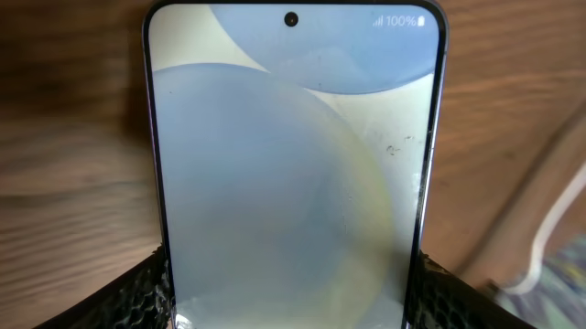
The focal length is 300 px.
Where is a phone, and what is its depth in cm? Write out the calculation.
Location: (296, 83)
Endpoints: (155, 165), (430, 164)
Size in the image = √((430 - 155)² + (165 - 164)²) = 275 px
Real size ≈ 7.7 cm
Distance = focal length · real size / size in the image = 300 · 7.7 / 275 = 8.4 cm
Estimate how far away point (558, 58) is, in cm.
22.8
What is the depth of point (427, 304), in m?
0.08
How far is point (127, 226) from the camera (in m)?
0.13
